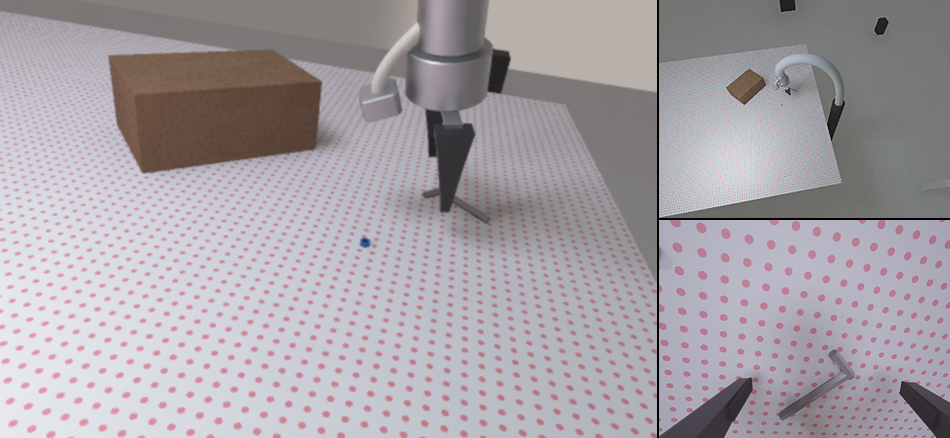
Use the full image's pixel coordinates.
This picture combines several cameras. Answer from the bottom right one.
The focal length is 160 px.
Taking depth into account, the hex key at (823, 387) and the spot at pixel (749, 257) are 11 centimetres apart.
The hex key at (823, 387) appears at a camera distance of 14 centimetres.
In terms of distance to the camera, between the spot at pixel (896, 402) and the spot at pixel (776, 233) the larger belongs to the spot at pixel (896, 402).
Of the spot at pixel (731, 366) and the spot at pixel (749, 257), the one sitting further away is the spot at pixel (731, 366).
Compared with the spot at pixel (769, 323), the spot at pixel (851, 432) is farther from the lens by 6 centimetres.
In camera coordinates, the spot at pixel (777, 407) has a depth of 15 centimetres.
Between the spot at pixel (896, 402) and the spot at pixel (777, 407), the distance is 12 centimetres.
